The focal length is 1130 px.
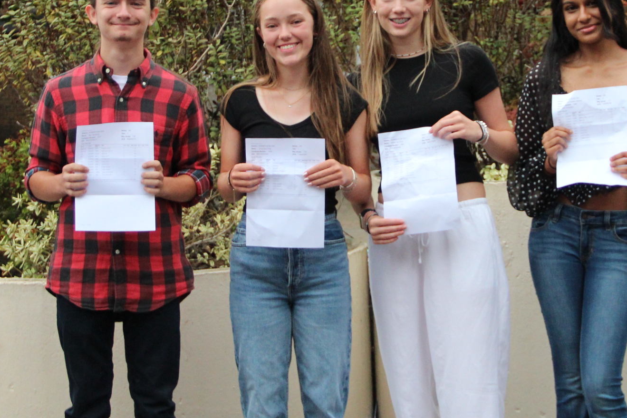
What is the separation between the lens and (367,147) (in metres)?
4.01

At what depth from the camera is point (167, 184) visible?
12.7 ft

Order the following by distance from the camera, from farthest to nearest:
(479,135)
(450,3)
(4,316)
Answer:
(450,3) > (4,316) > (479,135)

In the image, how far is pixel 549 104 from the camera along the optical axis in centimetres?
398

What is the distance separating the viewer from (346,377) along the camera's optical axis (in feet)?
13.1

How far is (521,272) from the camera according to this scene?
182 inches

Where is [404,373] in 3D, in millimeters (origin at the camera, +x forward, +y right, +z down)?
(4062, 329, 590)

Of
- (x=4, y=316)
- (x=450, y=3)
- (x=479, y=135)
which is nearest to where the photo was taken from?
(x=479, y=135)

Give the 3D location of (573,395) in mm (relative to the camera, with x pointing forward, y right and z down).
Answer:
(3921, 907, 651)

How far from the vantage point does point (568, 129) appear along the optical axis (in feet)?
12.5

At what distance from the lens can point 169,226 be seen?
3981 millimetres

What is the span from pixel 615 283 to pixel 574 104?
0.63m

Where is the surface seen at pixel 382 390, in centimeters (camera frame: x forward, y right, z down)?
(507, 31, 81)

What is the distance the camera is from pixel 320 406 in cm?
393

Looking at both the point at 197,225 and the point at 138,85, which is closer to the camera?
the point at 138,85

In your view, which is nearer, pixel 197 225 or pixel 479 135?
pixel 479 135

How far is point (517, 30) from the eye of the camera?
638 cm

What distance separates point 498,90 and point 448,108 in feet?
0.73

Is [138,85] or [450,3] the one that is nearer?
[138,85]

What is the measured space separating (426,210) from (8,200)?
7.94 feet

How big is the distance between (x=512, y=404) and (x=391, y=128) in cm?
145

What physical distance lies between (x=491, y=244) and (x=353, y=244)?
4.99ft

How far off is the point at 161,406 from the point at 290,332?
52cm
